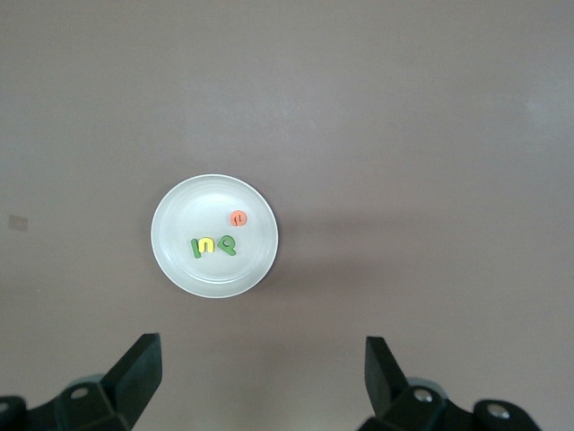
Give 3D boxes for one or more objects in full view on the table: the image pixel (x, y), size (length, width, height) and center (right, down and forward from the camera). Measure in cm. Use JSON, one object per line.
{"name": "white plate", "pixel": [243, 228], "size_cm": [19.4, 19.3, 1.9], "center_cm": [-11.4, 3.5, 55.9]}

